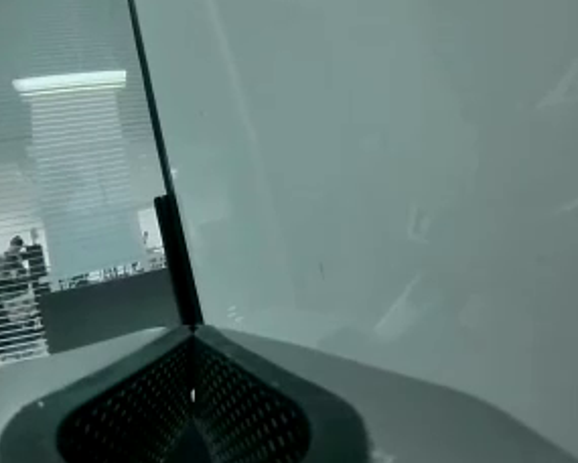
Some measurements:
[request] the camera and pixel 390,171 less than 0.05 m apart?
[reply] nope
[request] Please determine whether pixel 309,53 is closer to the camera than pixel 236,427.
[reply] nope
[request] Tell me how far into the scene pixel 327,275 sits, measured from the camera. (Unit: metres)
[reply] approx. 0.16 m
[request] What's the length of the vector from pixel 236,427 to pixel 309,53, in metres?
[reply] approx. 0.15 m
